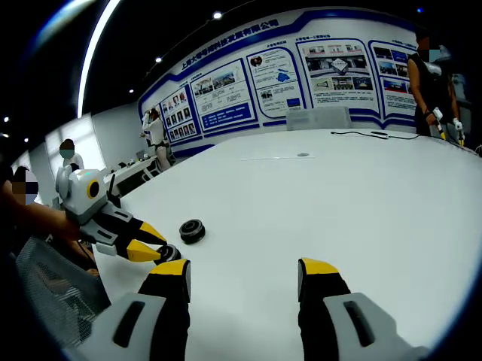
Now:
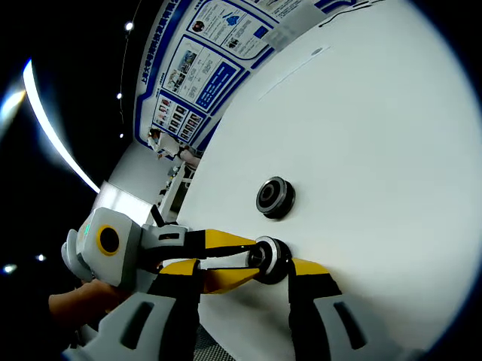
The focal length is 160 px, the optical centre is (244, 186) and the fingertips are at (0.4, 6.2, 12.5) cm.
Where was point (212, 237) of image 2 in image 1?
[146, 226]
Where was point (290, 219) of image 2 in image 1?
[191, 247]
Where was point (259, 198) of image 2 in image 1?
[183, 225]
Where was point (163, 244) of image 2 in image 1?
[115, 216]
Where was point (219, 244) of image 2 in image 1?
[147, 231]
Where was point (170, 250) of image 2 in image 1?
[118, 220]
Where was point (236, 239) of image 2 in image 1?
[158, 234]
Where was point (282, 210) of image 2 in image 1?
[191, 240]
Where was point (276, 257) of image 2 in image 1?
[172, 258]
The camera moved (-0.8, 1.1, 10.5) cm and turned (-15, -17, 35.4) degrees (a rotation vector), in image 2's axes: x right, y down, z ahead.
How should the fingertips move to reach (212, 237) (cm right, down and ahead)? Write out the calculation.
Same point in image 1: (146, 226)
Lens distortion: too large to triangulate
Depth by eye ≈ 14.1 cm
Right of the camera ≈ -2.9 cm
Down from the camera ≈ 4.7 cm
Offset = (right, down, depth) − fingertips = (-2.9, 4.7, 14.1) − (0.4, 6.2, 12.5) = (-3.3, -1.5, 1.6) cm
Between the fingers? no
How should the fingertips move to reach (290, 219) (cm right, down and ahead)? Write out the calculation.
Same point in image 1: (191, 247)
Lens distortion: too large to triangulate
Depth by eye ≈ 14.9 cm
Right of the camera ≈ 4.5 cm
Down from the camera ≈ 3.3 cm
Offset = (right, down, depth) − fingertips = (4.5, 3.3, 14.9) − (0.4, 6.2, 12.5) = (4.1, -2.9, 2.4) cm
Between the fingers? no
